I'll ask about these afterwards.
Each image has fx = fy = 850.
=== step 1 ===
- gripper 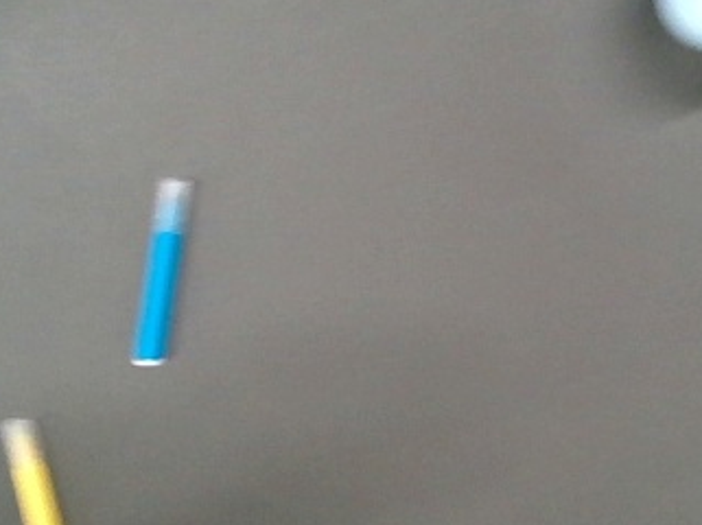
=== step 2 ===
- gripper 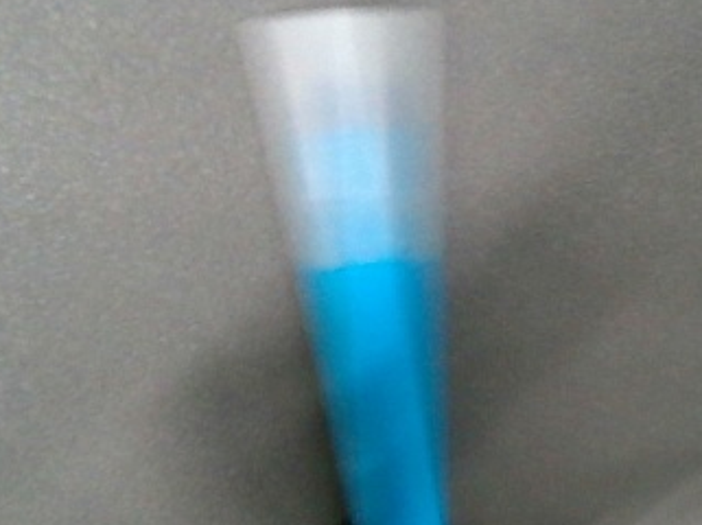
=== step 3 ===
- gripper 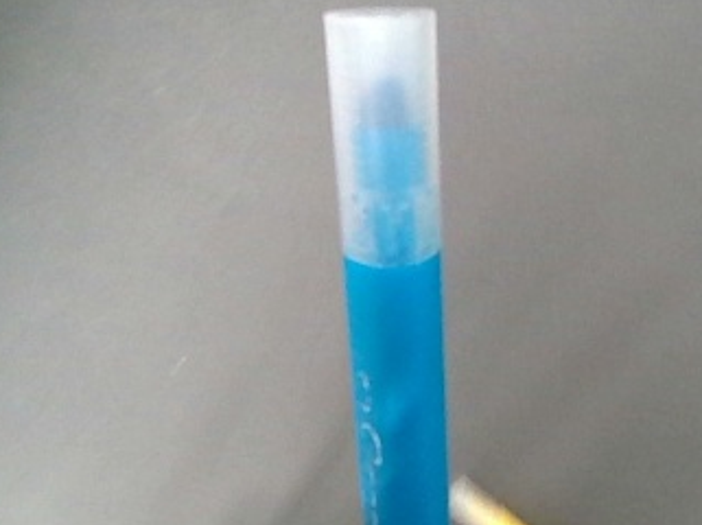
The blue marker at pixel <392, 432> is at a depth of 13.5 centimeters.
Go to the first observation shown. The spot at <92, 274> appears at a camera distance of 60.0 centimeters.
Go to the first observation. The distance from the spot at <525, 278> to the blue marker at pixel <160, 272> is 24.6 centimeters.
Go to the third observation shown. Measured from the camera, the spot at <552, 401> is 48.7 centimeters away.
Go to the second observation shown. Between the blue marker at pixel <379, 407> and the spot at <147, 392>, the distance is 3.9 centimeters.
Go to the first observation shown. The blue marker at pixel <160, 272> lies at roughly 58.8 centimeters from the camera.
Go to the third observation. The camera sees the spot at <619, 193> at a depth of 41.6 centimeters.
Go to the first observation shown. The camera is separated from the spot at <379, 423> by 60.5 centimeters.
